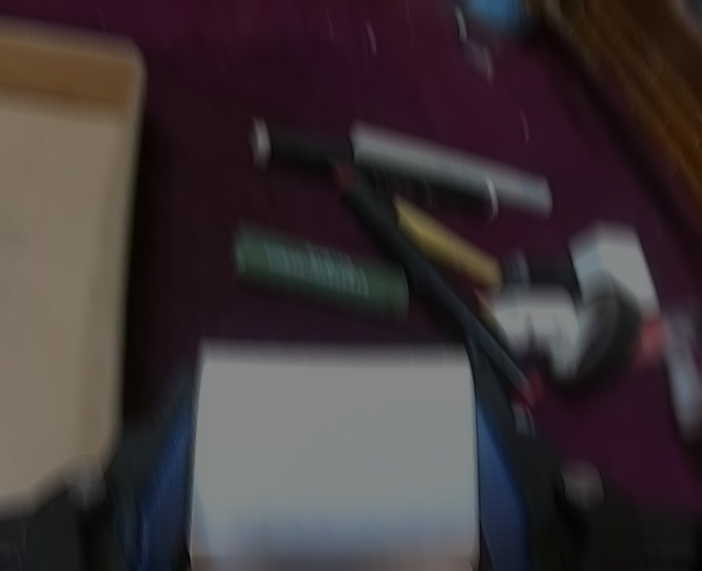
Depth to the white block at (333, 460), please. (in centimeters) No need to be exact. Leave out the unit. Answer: 9
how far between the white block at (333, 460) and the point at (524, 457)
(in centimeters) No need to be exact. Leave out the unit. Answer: 3
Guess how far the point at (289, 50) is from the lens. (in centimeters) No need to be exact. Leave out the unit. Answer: 34
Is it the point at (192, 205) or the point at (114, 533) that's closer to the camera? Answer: point at (114, 533)
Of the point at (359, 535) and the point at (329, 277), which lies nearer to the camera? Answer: point at (359, 535)
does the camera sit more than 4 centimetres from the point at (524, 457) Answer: Yes
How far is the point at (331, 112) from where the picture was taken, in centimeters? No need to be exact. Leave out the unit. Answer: 32
